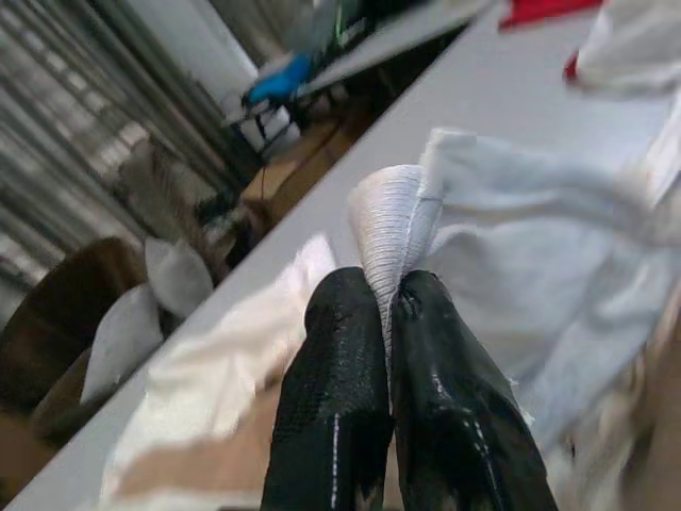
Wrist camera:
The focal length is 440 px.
Question: How far into the scene is the spot at pixel (635, 64), counting from the camera? Reply in plain English.
Answer: The spot at pixel (635, 64) appears at a camera distance of 377 mm.

Question: What's the range from the camera to the white garment seen at (399, 218)? Reply in plain English.
Answer: The depth of the white garment seen at (399, 218) is 88 mm.

Question: What is the direct line distance between the white garment seen at (399, 218) and the spot at pixel (562, 77)? Reply in plain English.
Answer: Measured in 3D, the distance from the white garment seen at (399, 218) to the spot at pixel (562, 77) is 482 mm.

Question: distance from camera to the spot at pixel (562, 77)? Reply in plain English.
Answer: The depth at the spot at pixel (562, 77) is 470 mm.

